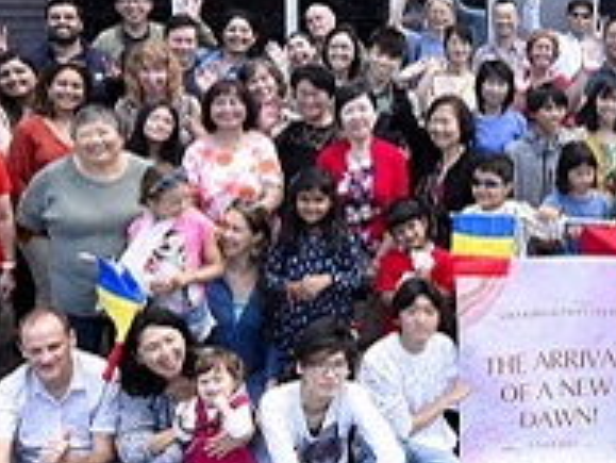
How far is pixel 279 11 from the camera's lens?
951 centimetres

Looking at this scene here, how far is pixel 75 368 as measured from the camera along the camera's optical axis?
431cm

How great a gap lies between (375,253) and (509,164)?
80 centimetres

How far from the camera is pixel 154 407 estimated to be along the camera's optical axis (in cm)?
436

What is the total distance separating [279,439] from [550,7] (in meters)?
6.95

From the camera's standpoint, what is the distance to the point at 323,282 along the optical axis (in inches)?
182

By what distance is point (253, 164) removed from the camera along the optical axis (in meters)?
5.14

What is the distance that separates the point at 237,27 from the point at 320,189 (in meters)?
2.33

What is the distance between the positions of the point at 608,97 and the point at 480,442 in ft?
6.75

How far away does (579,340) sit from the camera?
4.63m

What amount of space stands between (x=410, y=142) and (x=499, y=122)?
54 cm

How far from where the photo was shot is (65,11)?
637cm

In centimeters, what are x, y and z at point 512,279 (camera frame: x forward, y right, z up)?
(459, 95, -22)

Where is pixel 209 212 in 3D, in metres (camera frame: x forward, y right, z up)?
(5.06, -0.44, 0.10)

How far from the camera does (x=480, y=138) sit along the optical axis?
18.1 feet

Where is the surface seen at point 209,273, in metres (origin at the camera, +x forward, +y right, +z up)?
(4.75, -0.41, -0.18)

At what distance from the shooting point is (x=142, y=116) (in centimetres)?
562

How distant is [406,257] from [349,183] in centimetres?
56
